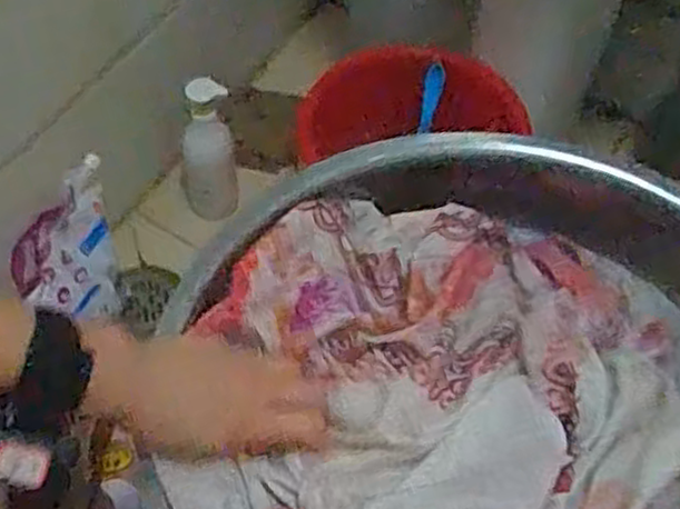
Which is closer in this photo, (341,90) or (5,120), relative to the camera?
(5,120)

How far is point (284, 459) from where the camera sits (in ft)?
1.623

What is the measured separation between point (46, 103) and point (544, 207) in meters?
0.653

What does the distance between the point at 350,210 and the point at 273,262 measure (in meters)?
0.084

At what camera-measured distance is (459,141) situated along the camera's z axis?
2.142 feet

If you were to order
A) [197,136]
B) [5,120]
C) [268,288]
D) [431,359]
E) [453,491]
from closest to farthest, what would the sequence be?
[453,491]
[431,359]
[268,288]
[5,120]
[197,136]

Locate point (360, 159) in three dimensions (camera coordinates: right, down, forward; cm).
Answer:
(1.5, -7.4, 64.8)

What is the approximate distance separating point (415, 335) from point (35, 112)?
27.89 inches

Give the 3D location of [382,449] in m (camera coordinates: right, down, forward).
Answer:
(0.024, 0.114, 0.484)

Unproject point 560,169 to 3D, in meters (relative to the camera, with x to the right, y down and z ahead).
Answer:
(0.170, -0.066, 0.663)

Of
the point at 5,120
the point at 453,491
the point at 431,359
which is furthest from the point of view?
the point at 5,120

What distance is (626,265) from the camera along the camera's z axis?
2.225ft

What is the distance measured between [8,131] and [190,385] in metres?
0.673

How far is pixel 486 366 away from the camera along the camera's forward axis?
51.1cm

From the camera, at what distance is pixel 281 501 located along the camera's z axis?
484 millimetres

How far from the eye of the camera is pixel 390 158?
0.652 meters

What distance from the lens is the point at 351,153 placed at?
65.1 centimetres

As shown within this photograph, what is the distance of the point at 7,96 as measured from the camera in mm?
991

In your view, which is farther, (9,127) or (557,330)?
(9,127)

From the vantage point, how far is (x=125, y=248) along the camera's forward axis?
129.9cm

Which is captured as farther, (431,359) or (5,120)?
(5,120)

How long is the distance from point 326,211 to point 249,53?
925 mm

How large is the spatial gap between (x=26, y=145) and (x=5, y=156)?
31mm
